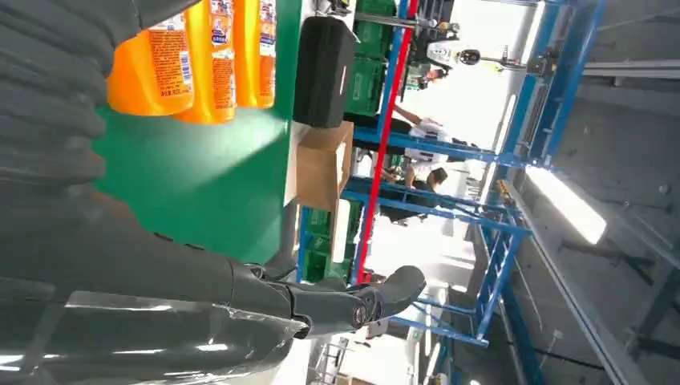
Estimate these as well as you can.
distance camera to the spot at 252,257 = 0.827 metres.
